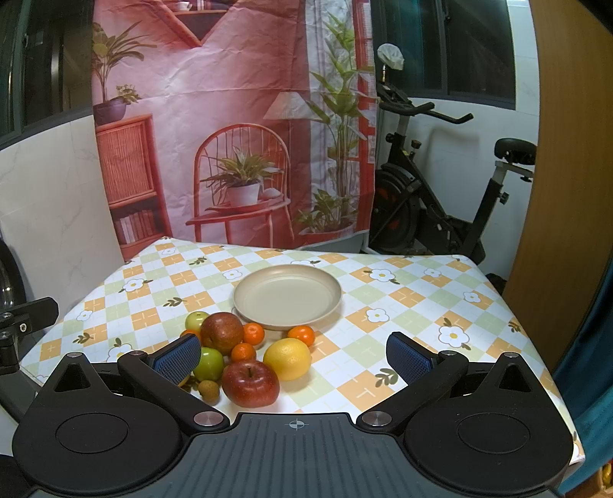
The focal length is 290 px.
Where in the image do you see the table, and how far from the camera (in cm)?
(402, 314), 48.3 cm

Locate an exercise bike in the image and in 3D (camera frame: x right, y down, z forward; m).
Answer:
(425, 191), at (0.663, -0.386, 1.296)

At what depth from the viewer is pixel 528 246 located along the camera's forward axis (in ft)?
2.152

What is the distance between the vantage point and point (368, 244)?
1.672 m

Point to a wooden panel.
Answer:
(567, 192)

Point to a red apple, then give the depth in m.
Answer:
[250, 383], 0.308 m

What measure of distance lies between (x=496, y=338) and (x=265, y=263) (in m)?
0.520

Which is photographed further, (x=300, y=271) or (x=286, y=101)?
(x=286, y=101)

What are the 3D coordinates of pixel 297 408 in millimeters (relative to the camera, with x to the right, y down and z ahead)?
(5, 177, 332)

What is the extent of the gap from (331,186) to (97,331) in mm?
1173

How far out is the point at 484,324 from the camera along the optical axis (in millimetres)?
434

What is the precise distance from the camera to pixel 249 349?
15.22 inches

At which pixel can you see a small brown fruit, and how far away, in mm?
(209, 390), 333 mm

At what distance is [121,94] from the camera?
2.347 ft

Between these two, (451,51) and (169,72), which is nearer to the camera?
(169,72)

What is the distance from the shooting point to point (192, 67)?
2.616ft

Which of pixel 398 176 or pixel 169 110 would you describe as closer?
pixel 169 110

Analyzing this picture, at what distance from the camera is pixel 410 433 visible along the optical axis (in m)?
0.050

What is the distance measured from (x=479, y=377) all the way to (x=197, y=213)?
3.652ft

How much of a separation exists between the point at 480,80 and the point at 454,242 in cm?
96.9

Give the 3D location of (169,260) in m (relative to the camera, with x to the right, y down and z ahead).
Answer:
(-0.323, -0.019, 0.702)

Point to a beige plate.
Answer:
(287, 297)

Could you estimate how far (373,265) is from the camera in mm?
649
